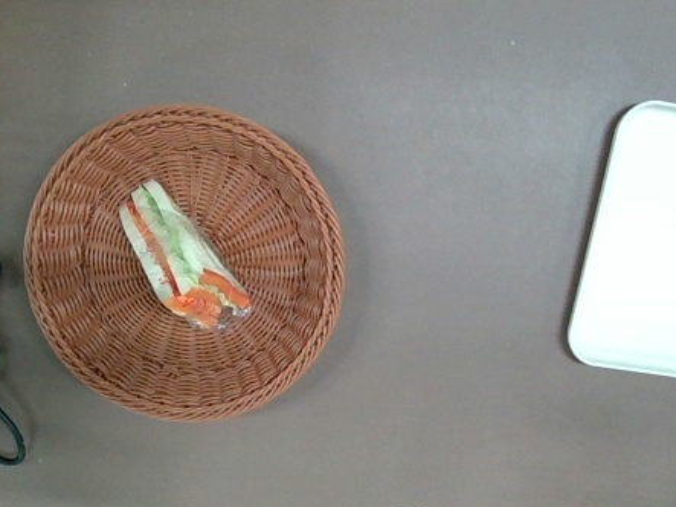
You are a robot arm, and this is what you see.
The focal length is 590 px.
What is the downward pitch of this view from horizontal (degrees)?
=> 83
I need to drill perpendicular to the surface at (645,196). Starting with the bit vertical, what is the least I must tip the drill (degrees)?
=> 0
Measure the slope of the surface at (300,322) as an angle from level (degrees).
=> 53
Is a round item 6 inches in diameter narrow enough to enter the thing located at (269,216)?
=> yes
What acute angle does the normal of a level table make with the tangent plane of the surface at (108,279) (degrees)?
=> 88
